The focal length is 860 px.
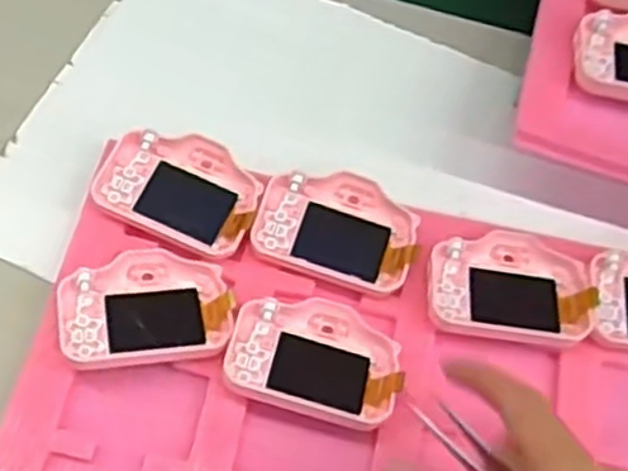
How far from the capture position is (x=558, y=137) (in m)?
0.465

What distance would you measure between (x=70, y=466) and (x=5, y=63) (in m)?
0.246

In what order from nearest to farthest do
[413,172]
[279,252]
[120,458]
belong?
[120,458]
[279,252]
[413,172]

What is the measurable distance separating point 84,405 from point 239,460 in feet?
0.264

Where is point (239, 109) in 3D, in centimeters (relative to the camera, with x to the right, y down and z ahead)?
(-4.7, -8.0, 54.5)

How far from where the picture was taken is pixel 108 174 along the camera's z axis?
0.460 meters

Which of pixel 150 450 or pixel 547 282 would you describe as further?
pixel 547 282

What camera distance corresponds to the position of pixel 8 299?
1.472 ft

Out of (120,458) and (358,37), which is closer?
(120,458)

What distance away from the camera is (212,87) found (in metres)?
0.544

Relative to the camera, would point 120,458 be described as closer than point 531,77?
Yes

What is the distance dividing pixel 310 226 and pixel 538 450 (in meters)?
0.187

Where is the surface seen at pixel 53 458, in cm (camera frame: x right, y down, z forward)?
(-12.3, 10.6, 40.3)

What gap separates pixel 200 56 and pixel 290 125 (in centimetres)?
7.3

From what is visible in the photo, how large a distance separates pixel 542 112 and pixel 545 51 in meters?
0.040

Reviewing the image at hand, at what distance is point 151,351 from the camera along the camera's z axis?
423 mm

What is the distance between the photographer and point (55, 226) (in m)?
0.470

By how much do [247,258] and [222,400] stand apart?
3.07 inches

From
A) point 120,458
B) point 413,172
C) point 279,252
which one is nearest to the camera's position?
point 120,458

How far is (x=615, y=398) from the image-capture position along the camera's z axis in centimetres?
44.7

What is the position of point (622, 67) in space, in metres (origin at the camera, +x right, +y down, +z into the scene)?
(0.167, -0.091, 0.473)

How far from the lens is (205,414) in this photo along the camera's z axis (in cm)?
41.6

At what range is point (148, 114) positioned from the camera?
0.526 metres
